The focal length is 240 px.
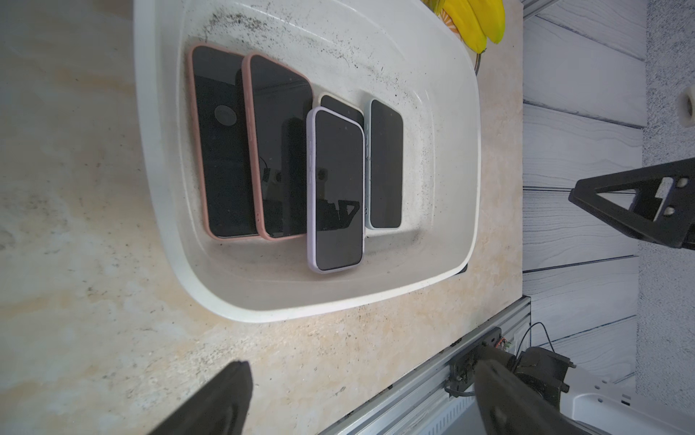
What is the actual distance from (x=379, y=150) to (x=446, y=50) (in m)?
0.143

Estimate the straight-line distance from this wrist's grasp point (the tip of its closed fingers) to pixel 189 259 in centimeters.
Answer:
10.9

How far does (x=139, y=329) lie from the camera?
0.184 m

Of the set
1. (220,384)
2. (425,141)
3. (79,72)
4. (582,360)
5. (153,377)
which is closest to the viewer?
(220,384)

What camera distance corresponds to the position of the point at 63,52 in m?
0.155

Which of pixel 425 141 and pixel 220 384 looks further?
pixel 425 141

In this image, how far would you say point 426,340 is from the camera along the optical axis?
1.348 ft

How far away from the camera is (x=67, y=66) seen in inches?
6.15

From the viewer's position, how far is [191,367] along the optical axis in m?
0.206

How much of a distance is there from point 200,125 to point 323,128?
9.8 cm

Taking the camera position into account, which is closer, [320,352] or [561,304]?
[320,352]

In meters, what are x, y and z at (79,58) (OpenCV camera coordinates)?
(-0.179, -0.103, 0.159)

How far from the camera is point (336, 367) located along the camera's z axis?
30.0 centimetres

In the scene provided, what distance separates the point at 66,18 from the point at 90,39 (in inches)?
0.50

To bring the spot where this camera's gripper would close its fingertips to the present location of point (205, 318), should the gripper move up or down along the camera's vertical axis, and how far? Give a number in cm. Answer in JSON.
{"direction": "down", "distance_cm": 2.4}

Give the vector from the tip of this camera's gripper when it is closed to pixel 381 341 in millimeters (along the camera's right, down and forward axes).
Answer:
(39, 102, 250)

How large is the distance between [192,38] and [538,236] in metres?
0.792

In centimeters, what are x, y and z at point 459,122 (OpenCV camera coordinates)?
(14.8, -13.5, 33.8)

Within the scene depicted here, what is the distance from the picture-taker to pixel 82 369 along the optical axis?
167 millimetres

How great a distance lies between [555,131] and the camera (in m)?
0.610

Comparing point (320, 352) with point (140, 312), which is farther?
point (320, 352)

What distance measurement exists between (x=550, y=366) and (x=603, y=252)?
14.49 inches

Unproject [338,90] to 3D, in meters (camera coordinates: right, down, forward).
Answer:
(-0.017, -0.146, 0.278)

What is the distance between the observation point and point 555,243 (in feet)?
2.079

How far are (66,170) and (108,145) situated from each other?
0.027m

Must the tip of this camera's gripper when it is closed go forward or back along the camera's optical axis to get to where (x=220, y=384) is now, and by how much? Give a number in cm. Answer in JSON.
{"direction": "back", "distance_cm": 1.9}

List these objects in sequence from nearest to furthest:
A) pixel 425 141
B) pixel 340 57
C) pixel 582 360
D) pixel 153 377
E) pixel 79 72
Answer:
pixel 79 72, pixel 153 377, pixel 340 57, pixel 425 141, pixel 582 360
